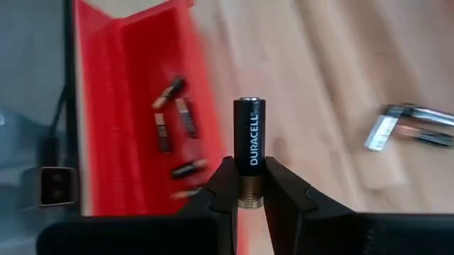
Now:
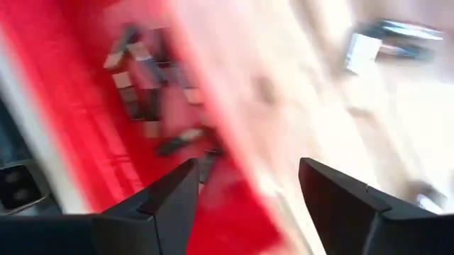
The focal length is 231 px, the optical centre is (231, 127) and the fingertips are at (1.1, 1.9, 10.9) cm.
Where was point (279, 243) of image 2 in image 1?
out of view
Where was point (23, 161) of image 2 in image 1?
[70, 168]
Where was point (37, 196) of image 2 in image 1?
[67, 199]
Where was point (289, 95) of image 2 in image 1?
[302, 157]
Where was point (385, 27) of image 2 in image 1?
[408, 111]
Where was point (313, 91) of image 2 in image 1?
[327, 158]
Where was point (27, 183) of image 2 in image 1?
[64, 186]
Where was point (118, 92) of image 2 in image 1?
[156, 127]
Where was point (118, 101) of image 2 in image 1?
[152, 135]
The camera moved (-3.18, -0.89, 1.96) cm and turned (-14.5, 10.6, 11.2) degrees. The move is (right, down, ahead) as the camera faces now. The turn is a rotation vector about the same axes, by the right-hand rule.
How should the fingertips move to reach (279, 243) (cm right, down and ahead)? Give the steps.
Same point in image 1: out of view, so can't triangulate
Estimated depth: about 24.3 cm
Right of the camera = (x - centre x) * depth / focal length = (279 - 231) * 24.3 / 231 = 5.0 cm
Down from the camera = (y - centre y) * depth / focal length = (243 - 127) * 24.3 / 231 = 12.2 cm
Offset = (right, down, depth) - fingertips = (5.0, 12.2, 24.3) - (1.1, 1.9, 10.9) = (3.9, 10.3, 13.4) cm
Would closing now pinch that exact spot? no
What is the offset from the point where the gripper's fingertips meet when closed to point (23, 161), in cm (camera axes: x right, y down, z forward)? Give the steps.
Same point in image 1: (70, 168)
Lens distortion: small, but the parallax is too slight for a reliable depth
Estimated depth: about 23.5 cm
Right of the camera: about -21.5 cm
Down from the camera: about 3.4 cm
Offset = (right, down, depth) - fingertips = (-21.5, 3.4, 23.5) - (1.1, 1.9, 10.9) = (-22.6, 1.5, 12.6) cm
Would closing now pinch that exact spot? no
